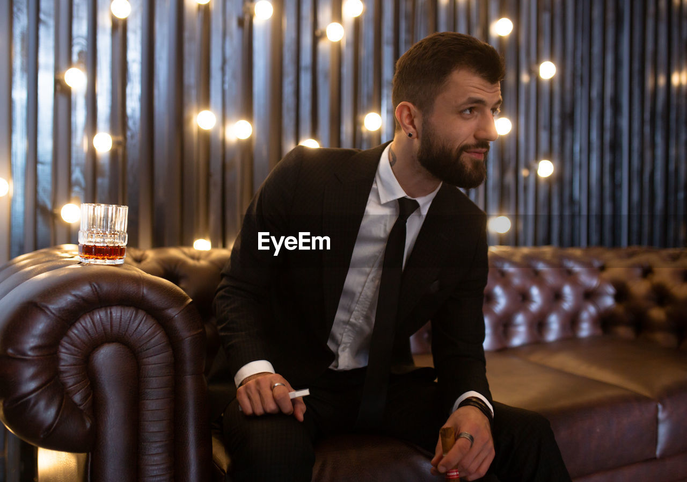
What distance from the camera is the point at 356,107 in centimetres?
249

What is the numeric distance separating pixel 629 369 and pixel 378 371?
1.20 m

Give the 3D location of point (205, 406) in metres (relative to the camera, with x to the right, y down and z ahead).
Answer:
(-0.31, 0.37, 1.04)

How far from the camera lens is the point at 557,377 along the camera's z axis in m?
1.74

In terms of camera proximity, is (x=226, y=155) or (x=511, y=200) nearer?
(x=226, y=155)

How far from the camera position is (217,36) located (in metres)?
2.20

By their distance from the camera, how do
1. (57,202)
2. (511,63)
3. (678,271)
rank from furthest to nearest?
(511,63), (678,271), (57,202)

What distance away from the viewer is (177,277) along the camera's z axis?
1.73 m

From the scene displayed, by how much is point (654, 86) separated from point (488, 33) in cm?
139

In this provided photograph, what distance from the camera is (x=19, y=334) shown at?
2.80 ft

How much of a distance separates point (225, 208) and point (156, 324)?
1.31 metres

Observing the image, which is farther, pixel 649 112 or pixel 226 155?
pixel 649 112

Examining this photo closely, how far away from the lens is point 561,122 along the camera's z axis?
3025mm

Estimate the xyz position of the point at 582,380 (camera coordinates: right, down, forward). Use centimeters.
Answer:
(90, 52, 173)

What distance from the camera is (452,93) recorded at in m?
1.39

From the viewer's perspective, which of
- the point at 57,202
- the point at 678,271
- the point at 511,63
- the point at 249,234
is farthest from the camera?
the point at 511,63

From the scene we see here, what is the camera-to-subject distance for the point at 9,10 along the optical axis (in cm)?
187

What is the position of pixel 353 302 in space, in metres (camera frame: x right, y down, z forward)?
(0.03, 0.18, 1.36)

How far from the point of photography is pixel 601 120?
3.13m

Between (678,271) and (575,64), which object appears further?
(575,64)

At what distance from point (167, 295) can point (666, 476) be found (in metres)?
1.80

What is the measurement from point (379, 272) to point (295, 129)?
127 centimetres

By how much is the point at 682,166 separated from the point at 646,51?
2.79 ft
